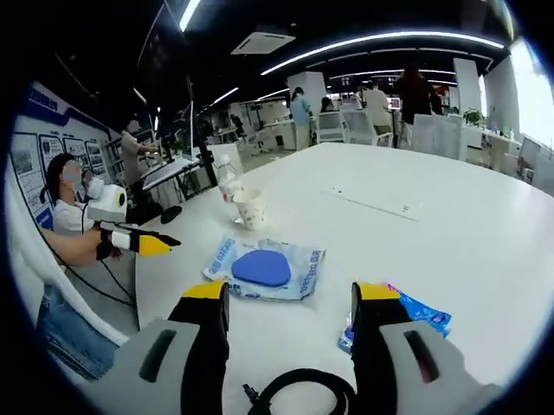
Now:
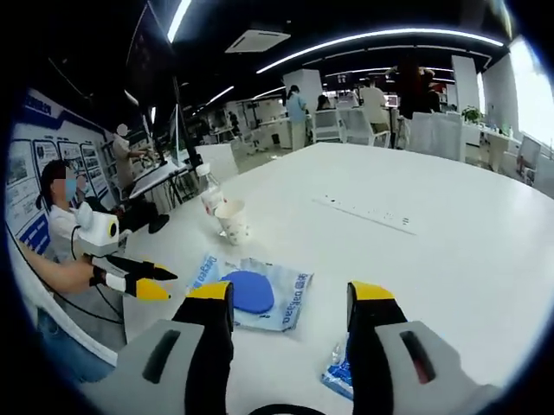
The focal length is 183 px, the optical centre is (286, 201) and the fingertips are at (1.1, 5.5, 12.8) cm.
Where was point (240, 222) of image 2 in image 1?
[257, 207]
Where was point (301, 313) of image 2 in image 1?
[316, 283]
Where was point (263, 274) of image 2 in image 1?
[280, 252]
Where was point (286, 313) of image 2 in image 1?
[304, 283]
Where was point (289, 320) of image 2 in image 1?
[307, 288]
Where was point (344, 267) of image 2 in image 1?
[352, 246]
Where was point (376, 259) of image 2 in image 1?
[381, 240]
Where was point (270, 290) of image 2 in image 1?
[287, 266]
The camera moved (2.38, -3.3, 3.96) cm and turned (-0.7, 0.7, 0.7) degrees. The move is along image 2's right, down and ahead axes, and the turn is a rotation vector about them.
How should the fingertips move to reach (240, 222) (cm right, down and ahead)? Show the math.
In image 1: (257, 207)
Lens distortion: small
With the camera's turn undone = (257, 207) rotated by (0.7, -0.7, -0.7) degrees = (255, 205)
Shift in y = 205 − 222 = -17 px
Pixels from centre = 205 − 201 = 4 px
Depth = (focal length × move down − pixels from centre × move ahead) ÷ shift = (183 × (-3.3) − 4 × 3.96) ÷ (-17) = (-603.9 − 15.84) ÷ (-17) = -619.74 ÷ (-17) = 36.5 cm
Right of the camera ≈ -9.4 cm
Down from the camera ≈ 4.3 cm
Offset = (right, down, depth) − fingertips = (-9.4, 4.3, 36.5) − (1.1, 5.5, 12.8) = (-10.5, -1.2, 23.7) cm
Is that point where the fingertips would close? no
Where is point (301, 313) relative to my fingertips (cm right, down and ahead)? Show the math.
In image 1: (316, 283)
Lens distortion: too large to triangulate
Depth ≈ 22.6 cm
Right of the camera ≈ 2.1 cm
Down from the camera ≈ 16.0 cm
Offset = (right, down, depth) − fingertips = (2.1, 16.0, 22.6) − (1.1, 5.5, 12.8) = (1.0, 10.5, 9.8) cm
Is that point where the fingertips would close? no
